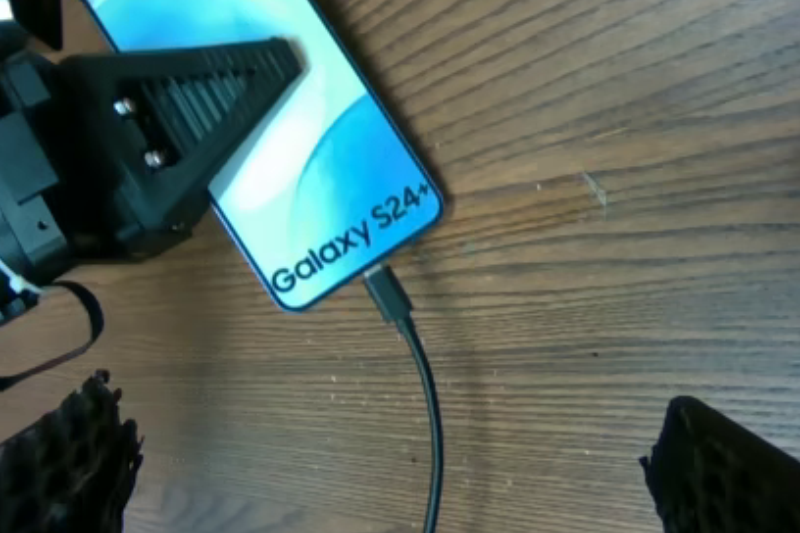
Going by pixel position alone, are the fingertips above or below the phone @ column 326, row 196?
below
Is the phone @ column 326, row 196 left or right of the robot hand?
left
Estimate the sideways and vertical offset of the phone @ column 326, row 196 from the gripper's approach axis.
3.2 cm to the left, 3.1 cm down
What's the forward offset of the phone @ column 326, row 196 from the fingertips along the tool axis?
15.1 cm
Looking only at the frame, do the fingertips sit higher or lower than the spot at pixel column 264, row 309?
lower
